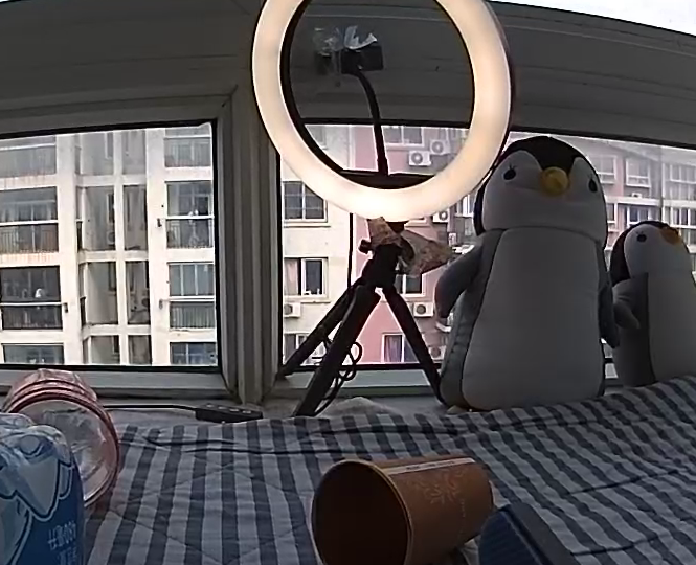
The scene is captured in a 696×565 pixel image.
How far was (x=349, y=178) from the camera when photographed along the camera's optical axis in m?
0.63

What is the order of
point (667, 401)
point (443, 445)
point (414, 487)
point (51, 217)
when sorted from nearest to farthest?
1. point (414, 487)
2. point (443, 445)
3. point (667, 401)
4. point (51, 217)

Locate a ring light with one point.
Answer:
(379, 95)

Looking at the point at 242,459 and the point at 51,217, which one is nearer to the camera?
the point at 242,459

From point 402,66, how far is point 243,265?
280 millimetres

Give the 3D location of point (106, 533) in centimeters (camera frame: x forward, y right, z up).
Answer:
(36.4, -14.7, -15.9)

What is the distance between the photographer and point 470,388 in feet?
2.19

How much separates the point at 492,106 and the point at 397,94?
0.18 m

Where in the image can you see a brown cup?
[400, 519]

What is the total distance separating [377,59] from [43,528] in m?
0.58

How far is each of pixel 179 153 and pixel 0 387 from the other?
1.161 feet

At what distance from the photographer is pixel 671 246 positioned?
71.9 centimetres

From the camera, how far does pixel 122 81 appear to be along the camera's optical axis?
2.152ft

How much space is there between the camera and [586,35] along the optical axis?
738 mm

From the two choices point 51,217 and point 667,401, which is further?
point 51,217

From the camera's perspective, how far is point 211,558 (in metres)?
0.35

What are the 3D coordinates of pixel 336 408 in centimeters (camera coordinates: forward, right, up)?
(67.4, -1.0, -13.2)

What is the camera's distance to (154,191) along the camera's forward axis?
0.74m

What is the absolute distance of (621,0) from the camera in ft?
2.58
